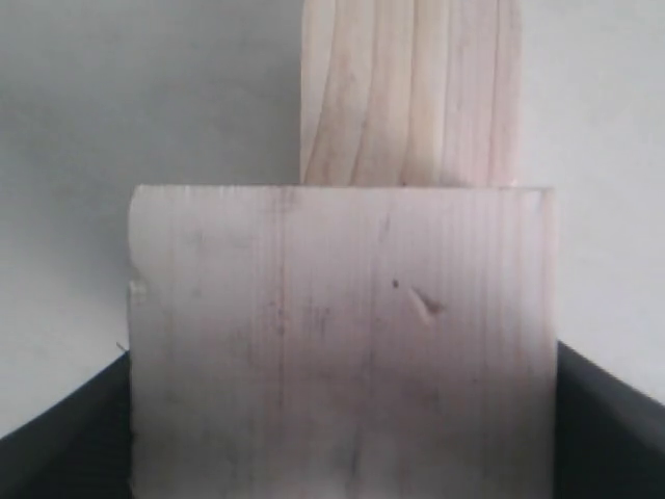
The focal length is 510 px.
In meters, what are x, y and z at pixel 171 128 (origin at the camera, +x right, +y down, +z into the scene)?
(-0.065, -0.041, 0.212)

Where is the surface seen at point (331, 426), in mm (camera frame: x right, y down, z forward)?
(0, 34, 87)

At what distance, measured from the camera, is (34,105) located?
0.216m

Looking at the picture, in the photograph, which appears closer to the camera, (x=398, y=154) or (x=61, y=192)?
(x=398, y=154)

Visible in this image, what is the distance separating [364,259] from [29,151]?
187 millimetres

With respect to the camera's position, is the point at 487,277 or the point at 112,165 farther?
the point at 112,165

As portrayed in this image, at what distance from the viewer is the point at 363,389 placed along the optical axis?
87 millimetres

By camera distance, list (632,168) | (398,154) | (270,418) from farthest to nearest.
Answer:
(632,168), (398,154), (270,418)

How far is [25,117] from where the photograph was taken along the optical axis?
8.52 inches

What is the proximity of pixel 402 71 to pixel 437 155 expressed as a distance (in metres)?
0.026

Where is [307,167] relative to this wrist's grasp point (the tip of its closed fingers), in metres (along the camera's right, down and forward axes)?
(-0.008, -0.051, 0.026)

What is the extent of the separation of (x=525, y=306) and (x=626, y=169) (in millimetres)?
140

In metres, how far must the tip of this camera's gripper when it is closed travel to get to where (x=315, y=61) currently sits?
0.085

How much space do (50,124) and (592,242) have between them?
0.735 ft

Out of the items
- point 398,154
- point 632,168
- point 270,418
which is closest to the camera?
point 270,418

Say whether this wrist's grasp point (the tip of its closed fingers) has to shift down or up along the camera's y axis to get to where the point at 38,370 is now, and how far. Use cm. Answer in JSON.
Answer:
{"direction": "down", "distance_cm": 2.5}

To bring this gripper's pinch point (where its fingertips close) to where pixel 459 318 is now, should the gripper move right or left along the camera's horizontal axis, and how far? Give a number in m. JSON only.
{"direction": "right", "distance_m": 0.021}

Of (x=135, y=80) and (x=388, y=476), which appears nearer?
(x=388, y=476)

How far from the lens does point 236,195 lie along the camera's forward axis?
92 millimetres

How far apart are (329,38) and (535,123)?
3.86 inches

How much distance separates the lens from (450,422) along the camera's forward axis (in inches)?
3.11

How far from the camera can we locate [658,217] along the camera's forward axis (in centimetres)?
19.8

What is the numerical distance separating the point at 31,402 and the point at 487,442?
0.202 metres

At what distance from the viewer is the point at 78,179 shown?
0.215 m

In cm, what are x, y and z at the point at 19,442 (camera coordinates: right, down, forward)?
(-4.5, 3.1, 7.4)

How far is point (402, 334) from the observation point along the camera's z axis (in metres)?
0.087

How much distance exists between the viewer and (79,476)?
7.5cm
